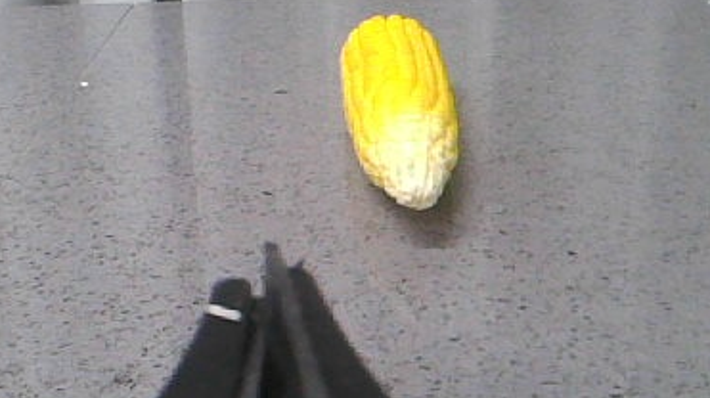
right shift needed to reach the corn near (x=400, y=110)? Yep.
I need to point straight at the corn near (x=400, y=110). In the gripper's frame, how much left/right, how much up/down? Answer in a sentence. The sideways and vertical offset from the gripper's axis to the corn near (x=400, y=110) is 5.5 cm right and 6.9 cm down.
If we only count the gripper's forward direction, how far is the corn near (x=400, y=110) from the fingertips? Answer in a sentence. Ignoring sideways offset, the corn near (x=400, y=110) is ahead of the fingertips along the gripper's axis by 25.2 cm.
